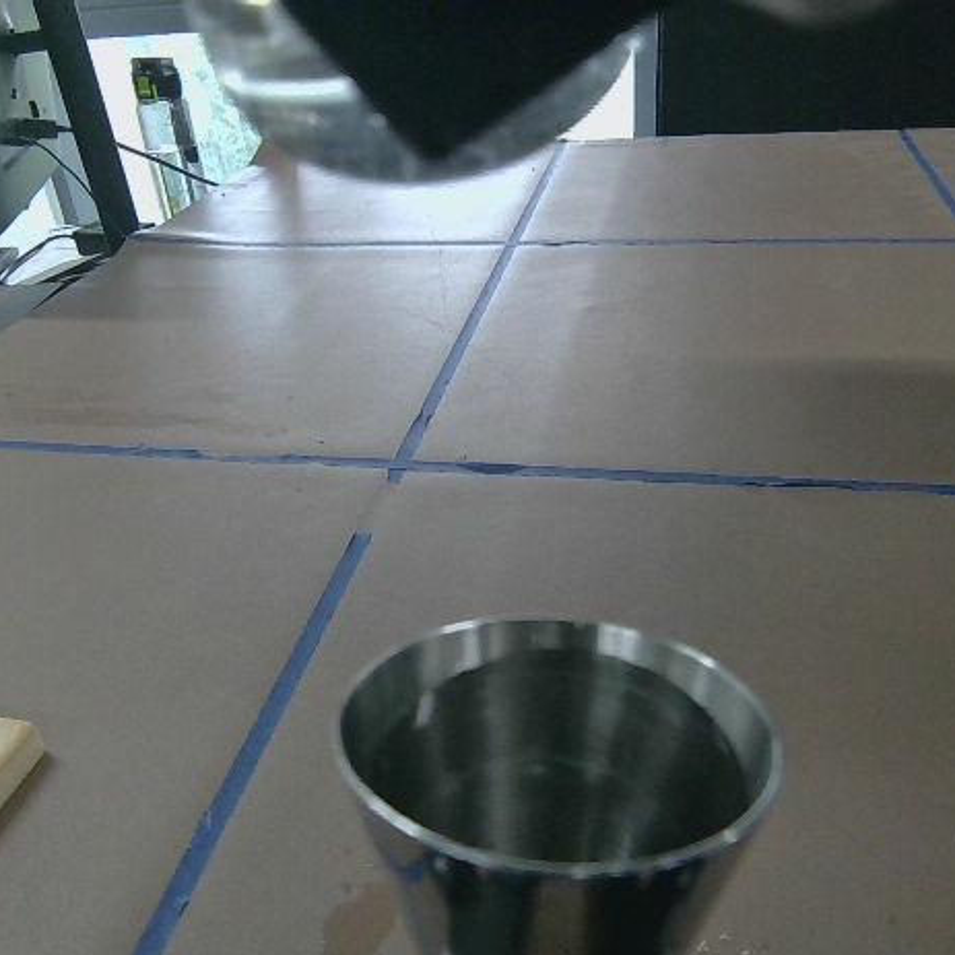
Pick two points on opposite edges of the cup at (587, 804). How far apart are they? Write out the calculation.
Actual span ≈ 4.2 cm
Endpoints: (359, 804), (770, 804)
Apparent span = 770 − 359 = 411 px
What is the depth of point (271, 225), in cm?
101.1
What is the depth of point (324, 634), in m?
0.449
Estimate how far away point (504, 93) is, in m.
0.113
